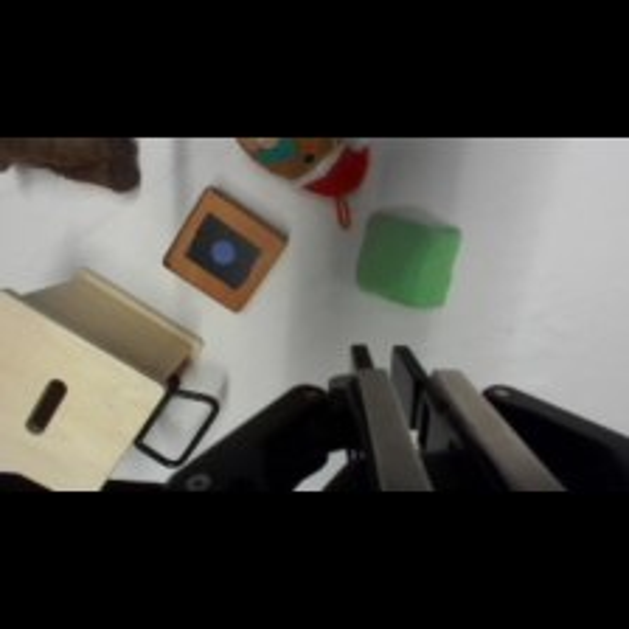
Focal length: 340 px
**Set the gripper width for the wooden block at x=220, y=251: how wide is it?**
8.6 centimetres

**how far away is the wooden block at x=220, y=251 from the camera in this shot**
32.6 centimetres

